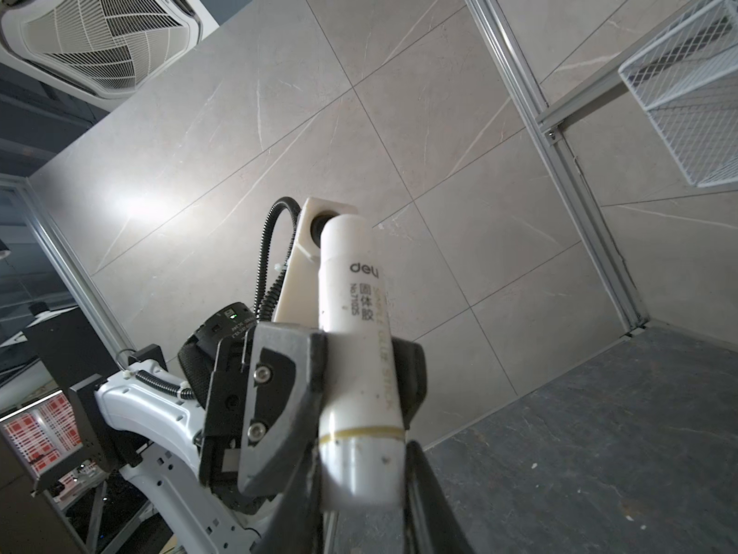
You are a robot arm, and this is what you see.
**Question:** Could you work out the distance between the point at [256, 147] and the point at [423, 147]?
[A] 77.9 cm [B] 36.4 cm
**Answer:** [B] 36.4 cm

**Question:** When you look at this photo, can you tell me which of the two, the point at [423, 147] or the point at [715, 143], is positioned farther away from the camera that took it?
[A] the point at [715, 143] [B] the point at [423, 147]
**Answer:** [B] the point at [423, 147]

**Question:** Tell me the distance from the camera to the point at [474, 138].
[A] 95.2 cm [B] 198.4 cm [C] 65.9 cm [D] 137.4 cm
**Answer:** [C] 65.9 cm

